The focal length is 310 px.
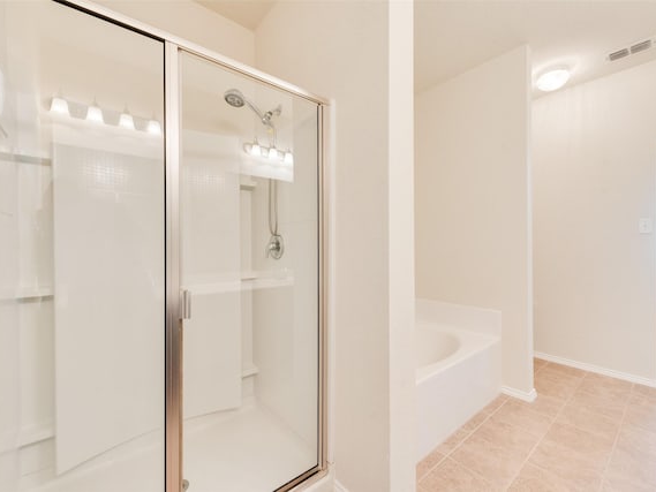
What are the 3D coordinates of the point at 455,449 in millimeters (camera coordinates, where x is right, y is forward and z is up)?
(681, 1624, -1082)

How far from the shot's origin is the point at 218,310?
1.78 metres

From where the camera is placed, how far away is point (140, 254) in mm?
1383

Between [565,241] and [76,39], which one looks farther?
[565,241]

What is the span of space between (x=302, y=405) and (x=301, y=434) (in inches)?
5.4

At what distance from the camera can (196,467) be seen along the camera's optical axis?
1383 mm

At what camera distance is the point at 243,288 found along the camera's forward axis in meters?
1.79

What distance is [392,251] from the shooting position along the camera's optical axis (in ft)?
3.81

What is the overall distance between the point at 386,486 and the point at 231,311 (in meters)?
1.15

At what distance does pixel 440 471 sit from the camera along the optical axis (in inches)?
58.3

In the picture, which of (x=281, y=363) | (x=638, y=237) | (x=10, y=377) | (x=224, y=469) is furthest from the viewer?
(x=638, y=237)

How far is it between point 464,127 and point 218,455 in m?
2.69

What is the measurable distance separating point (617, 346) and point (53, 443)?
363 centimetres

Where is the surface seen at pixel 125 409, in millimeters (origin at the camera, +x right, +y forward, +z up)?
(-931, 1448, -753)

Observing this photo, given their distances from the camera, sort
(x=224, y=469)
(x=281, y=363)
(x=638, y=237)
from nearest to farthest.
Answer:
(x=224, y=469) → (x=281, y=363) → (x=638, y=237)

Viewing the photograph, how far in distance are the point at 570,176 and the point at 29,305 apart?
3687 millimetres

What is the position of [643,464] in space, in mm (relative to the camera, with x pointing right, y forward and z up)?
(1530, 1457, -1059)

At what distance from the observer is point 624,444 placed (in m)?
1.61

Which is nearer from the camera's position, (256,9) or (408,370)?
(408,370)

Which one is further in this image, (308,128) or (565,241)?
(565,241)

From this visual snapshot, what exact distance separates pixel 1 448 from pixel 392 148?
167 centimetres

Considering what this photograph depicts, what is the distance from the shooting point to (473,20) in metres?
1.88

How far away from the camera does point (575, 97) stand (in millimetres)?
2613
